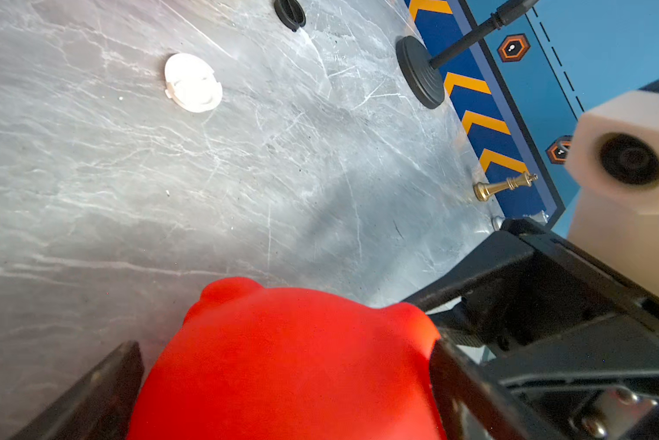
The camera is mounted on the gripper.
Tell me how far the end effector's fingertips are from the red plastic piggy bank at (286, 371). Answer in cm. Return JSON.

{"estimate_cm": 2.2}

